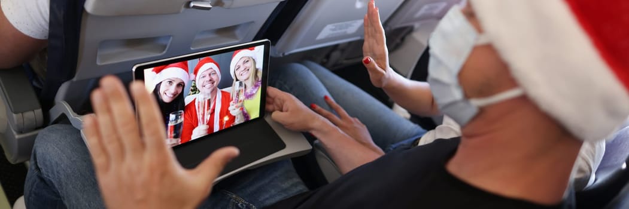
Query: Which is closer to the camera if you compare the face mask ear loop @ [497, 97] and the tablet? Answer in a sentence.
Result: In the comparison between the face mask ear loop @ [497, 97] and the tablet, the closer to the camera is the face mask ear loop.
